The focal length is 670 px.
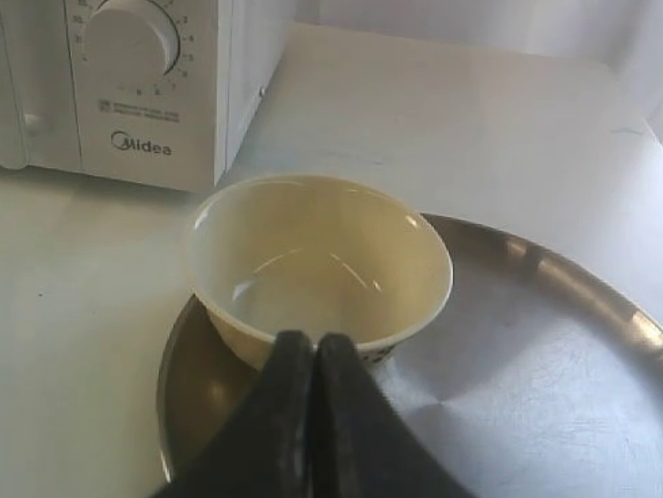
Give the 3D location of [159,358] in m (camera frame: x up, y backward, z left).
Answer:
(-0.052, -0.319, 0.081)

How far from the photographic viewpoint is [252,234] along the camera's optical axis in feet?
1.16

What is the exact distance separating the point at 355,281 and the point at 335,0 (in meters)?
0.47

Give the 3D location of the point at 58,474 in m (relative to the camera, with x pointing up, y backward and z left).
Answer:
(-0.088, -0.268, 0.107)

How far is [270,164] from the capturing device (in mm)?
469

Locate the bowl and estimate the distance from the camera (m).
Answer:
(319, 263), 0.365 m

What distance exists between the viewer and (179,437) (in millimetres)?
269

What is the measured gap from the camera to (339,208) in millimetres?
357

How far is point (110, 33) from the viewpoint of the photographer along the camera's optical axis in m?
0.33

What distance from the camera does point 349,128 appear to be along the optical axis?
526mm

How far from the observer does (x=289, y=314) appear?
0.34 m

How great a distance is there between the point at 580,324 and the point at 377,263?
0.365ft

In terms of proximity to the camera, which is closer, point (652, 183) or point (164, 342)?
point (164, 342)

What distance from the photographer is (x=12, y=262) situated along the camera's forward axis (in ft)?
1.18

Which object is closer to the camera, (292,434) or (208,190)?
(292,434)

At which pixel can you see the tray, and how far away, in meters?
[536, 396], 0.319 meters

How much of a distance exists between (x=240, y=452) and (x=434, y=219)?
33.3cm

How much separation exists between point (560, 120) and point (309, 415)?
1.775 feet
